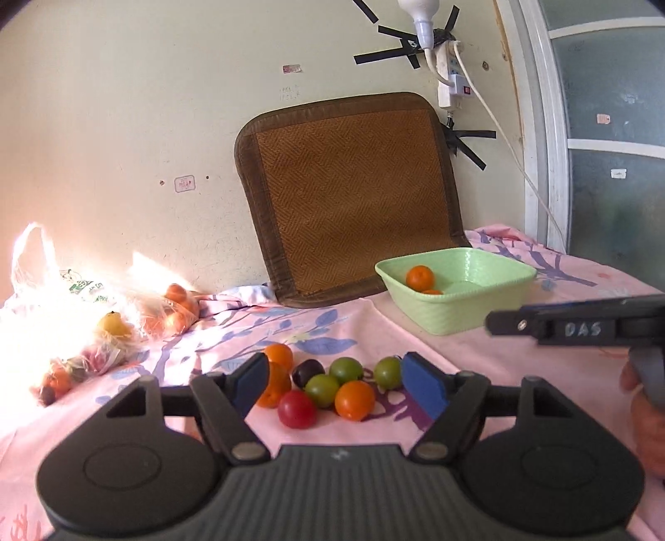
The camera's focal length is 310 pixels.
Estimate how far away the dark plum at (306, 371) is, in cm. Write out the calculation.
True size ≈ 2.9 cm
Edges: (293, 382), (319, 362)
Apparent size = √((319 - 293)² + (382 - 362)²) = 33 px
Distance = focal length × true size / apparent size = 310 × 2.9 / 33 = 27.2 cm
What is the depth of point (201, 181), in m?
0.443
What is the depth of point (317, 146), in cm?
46.9
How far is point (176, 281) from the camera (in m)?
0.478
